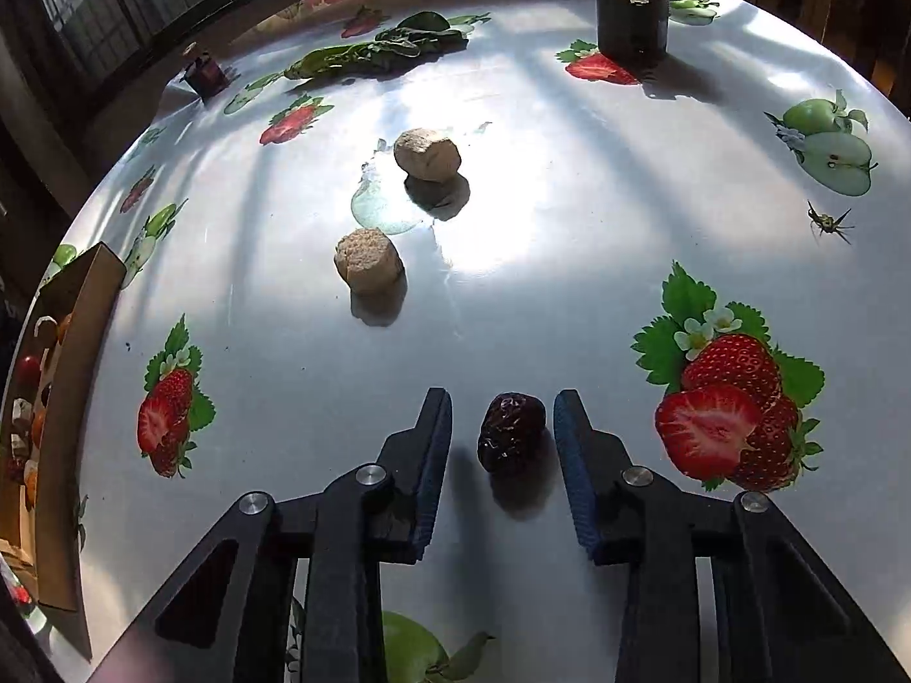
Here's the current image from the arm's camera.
**Width across the dark fruit seen at (513, 422), please. (in cm)**
Approx. 1.8 cm.

**Please report the distance between the lens and the dark fruit seen at (513, 422). (in cm)**
Approx. 11.4 cm.

